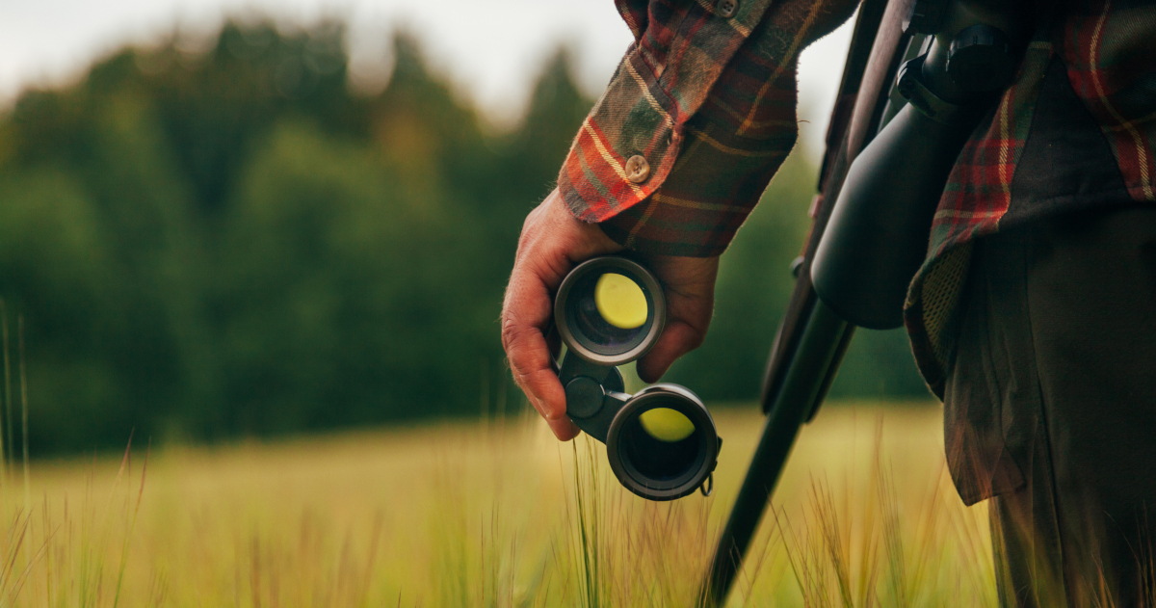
Looking through the camera, the binoculars at pixel (595, 385) are about 0.499 m away.
The depth at the spot at pixel (1080, 404) is 0.402 m.
Seen from the camera, the spot at pixel (1077, 503) lies at a depth of 0.406 m.
